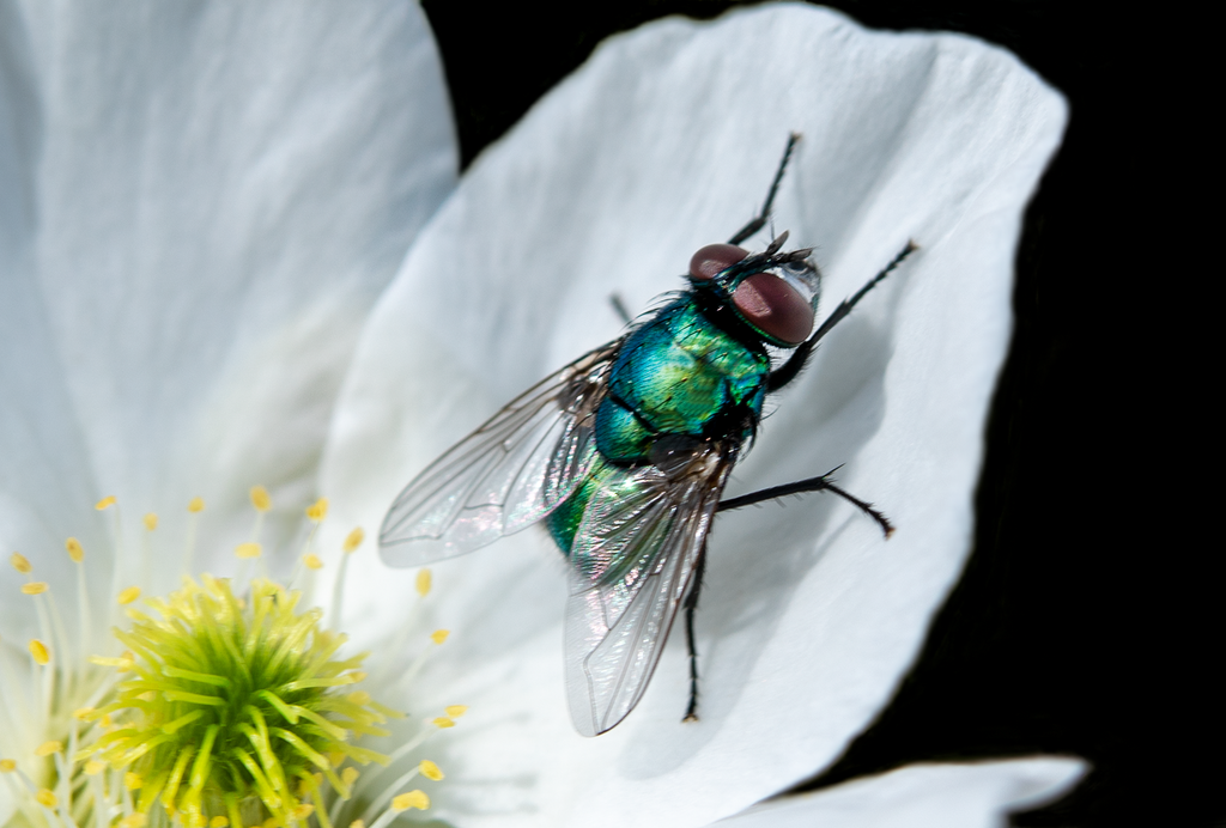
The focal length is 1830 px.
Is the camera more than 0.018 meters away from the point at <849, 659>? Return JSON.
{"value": true}
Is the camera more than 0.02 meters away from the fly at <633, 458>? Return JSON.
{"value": true}
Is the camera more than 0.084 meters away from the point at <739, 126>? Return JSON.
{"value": false}
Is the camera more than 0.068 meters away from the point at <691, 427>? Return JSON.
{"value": false}
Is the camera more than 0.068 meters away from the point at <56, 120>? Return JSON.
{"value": false}
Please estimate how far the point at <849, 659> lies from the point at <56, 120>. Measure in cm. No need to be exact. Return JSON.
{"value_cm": 2}
